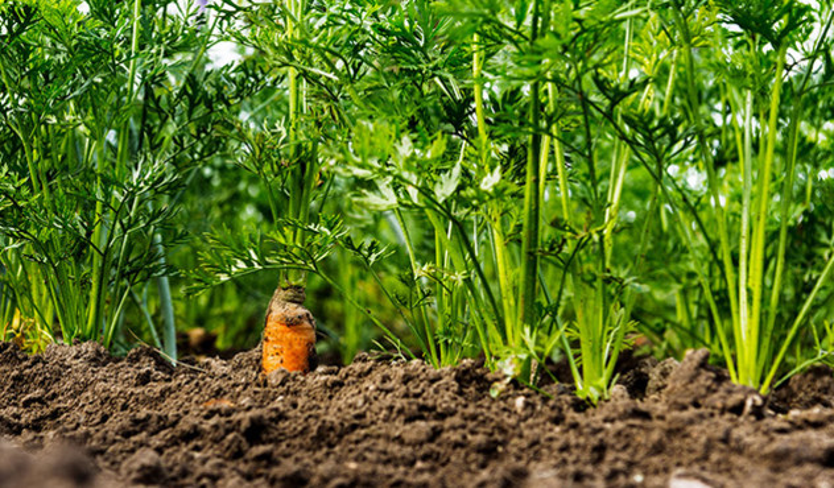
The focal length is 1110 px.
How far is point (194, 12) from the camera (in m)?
0.76
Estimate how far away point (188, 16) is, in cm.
75.2
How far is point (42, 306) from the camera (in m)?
0.79
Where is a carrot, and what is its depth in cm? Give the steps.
Pixel: (288, 333)
Edges: (288, 369), (289, 286)
Span in pixels = √((289 − 288)² + (369 − 286)²) = 83 px
Physical span ≈ 5.2 cm
Depth = focal length × physical span / span in pixels = 1110 × 5.2 / 83 = 69.5 cm
